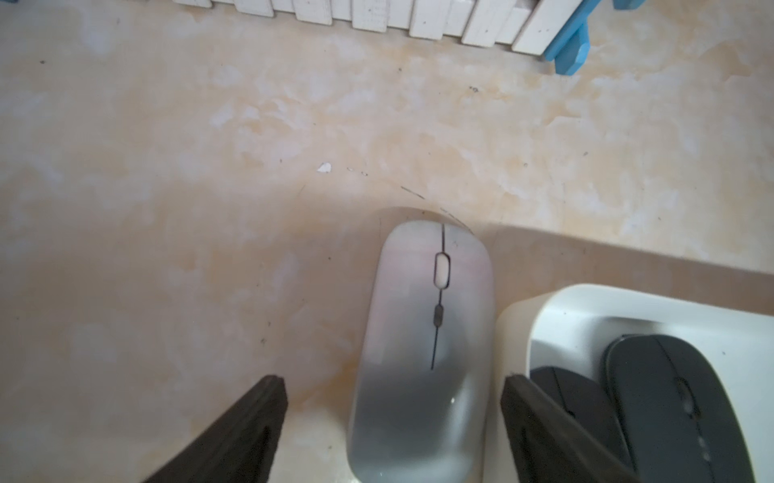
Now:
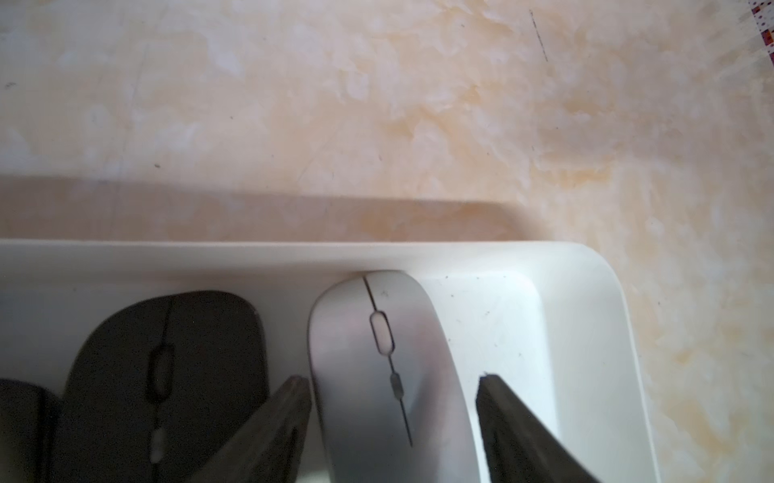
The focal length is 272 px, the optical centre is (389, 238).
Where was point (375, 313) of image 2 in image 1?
moved
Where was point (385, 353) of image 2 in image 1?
moved
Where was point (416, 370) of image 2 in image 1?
moved
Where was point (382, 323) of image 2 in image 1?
moved
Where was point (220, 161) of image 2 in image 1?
[690, 219]
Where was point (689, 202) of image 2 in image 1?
out of view
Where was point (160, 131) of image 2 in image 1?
[656, 192]
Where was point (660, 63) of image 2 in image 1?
out of view
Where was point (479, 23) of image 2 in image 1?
out of view
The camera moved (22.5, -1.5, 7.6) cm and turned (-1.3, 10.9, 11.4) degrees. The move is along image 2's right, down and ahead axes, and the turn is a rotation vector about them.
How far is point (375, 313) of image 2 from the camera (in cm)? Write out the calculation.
In image 1: it moved, so can't triangulate
Estimated depth ~ 11.3 cm
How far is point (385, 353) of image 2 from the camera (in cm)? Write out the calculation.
In image 1: it moved, so can't triangulate
Estimated depth ~ 10.8 cm
